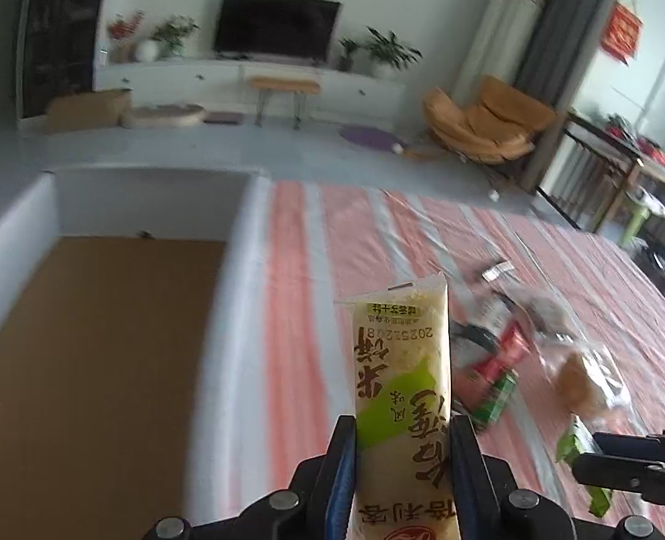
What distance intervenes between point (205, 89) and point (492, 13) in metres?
2.29

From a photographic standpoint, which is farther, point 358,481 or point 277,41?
point 277,41

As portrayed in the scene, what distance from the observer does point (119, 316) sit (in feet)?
1.20

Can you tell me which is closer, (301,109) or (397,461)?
(397,461)

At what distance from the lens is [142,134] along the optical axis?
229.1 centimetres

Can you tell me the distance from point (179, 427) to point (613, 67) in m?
3.28

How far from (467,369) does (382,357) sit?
28.7 cm

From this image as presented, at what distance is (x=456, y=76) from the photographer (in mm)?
2911

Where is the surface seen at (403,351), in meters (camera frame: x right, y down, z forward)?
(0.022, 0.025, 0.115)

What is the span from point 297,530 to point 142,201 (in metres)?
0.47

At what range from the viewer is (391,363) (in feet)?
0.38

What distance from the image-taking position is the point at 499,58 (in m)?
2.52

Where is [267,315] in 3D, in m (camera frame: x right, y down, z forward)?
(-0.071, 0.047, 0.410)

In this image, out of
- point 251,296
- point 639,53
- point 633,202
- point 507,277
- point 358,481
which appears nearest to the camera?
point 358,481

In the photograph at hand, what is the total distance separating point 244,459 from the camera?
27.5 centimetres

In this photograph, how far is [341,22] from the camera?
2.59 m

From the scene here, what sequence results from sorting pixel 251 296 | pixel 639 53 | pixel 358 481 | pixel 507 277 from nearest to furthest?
pixel 358 481 < pixel 251 296 < pixel 507 277 < pixel 639 53

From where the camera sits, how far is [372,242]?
0.56 meters

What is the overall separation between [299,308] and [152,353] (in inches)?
6.61

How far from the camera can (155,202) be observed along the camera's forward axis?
44.7cm

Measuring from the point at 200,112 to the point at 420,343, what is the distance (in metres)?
2.87

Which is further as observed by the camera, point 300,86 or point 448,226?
point 300,86

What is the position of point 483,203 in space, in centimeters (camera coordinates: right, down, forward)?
(91.1, -43.2, 222.4)
